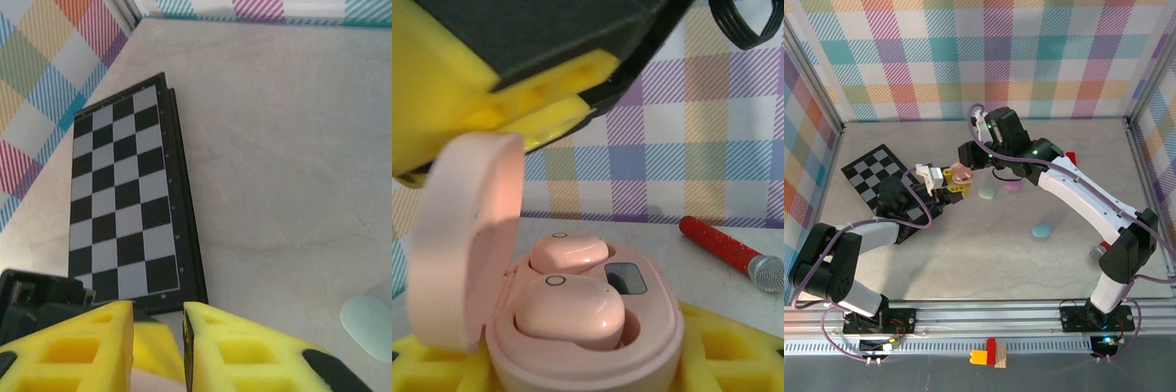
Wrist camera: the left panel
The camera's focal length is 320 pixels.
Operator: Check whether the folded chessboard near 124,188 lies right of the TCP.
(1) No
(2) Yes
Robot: (1)
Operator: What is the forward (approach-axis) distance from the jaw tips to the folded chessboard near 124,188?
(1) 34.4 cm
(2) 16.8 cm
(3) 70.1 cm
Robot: (1)
